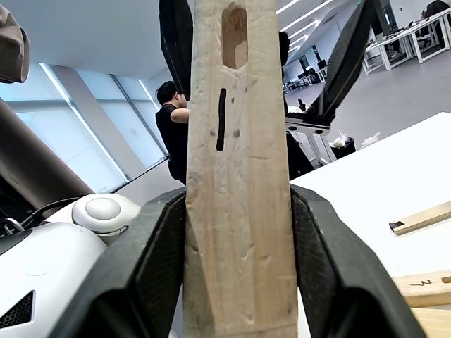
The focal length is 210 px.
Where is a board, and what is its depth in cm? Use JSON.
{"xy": [240, 274], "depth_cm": 7.6}
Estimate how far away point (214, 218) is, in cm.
8.0
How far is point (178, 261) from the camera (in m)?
0.076
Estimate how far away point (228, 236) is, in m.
0.078
